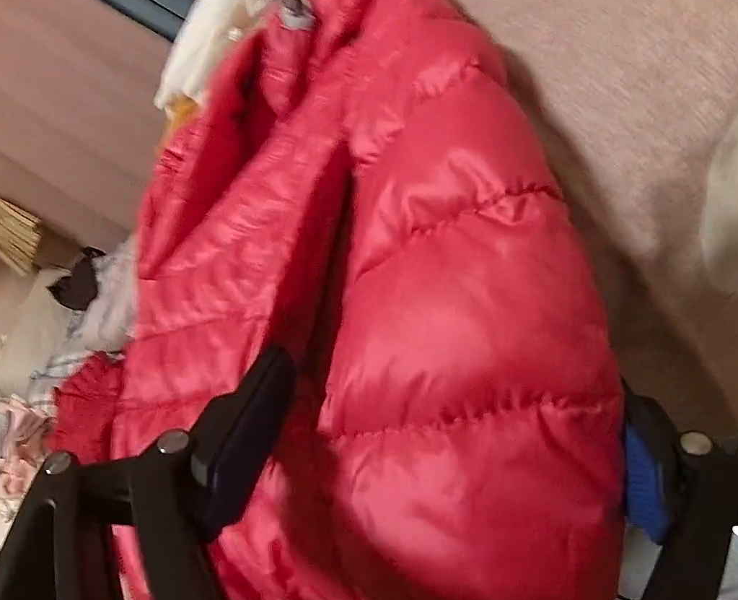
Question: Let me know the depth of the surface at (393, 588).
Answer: Maybe 75 mm.

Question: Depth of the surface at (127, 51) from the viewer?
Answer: 1296 mm.

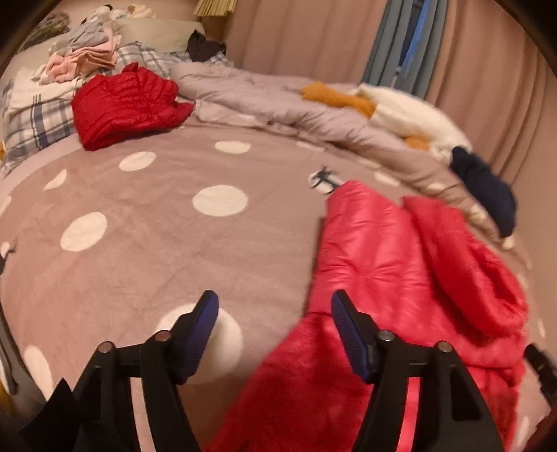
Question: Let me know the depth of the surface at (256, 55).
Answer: Maybe 1094 mm.

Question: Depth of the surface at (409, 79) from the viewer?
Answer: 826 mm.

